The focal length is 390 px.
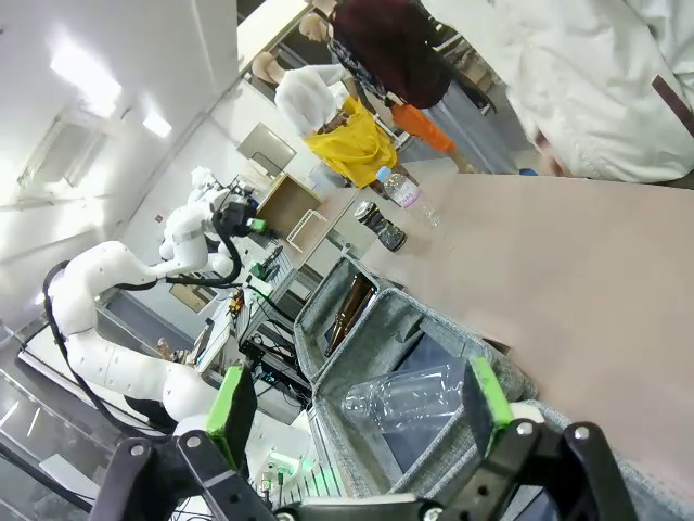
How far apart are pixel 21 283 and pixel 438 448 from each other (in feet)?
13.045

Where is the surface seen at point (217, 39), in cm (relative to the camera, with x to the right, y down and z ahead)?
(-140.3, -246.1, 358.0)

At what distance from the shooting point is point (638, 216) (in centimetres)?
39.1

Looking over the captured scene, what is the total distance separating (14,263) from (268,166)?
3710 mm

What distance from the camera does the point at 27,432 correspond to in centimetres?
231.3

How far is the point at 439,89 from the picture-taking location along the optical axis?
1.753m

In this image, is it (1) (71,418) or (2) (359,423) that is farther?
(1) (71,418)

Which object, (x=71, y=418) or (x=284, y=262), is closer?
(x=284, y=262)

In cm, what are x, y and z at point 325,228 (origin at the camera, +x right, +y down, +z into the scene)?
(-12.2, -22.3, 218.6)

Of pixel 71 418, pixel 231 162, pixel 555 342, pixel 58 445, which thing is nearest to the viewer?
pixel 555 342

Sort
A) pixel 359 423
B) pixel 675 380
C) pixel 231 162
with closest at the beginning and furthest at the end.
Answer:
1. pixel 675 380
2. pixel 359 423
3. pixel 231 162

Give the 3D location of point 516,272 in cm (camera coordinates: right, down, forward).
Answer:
(24.5, 0.6, 53.5)

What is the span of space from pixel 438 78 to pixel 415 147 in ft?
5.869

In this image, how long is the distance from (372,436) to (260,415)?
47.0 cm

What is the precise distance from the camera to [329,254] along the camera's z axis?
235.1 cm

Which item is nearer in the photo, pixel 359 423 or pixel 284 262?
pixel 359 423

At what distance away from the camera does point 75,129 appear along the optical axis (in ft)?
7.354

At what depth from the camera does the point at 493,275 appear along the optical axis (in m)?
0.575

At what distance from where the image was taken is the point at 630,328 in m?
0.329

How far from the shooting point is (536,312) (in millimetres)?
459

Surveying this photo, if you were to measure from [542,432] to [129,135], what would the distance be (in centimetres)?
412.2

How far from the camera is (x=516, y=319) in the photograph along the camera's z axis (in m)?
0.481

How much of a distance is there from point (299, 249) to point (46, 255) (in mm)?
2772
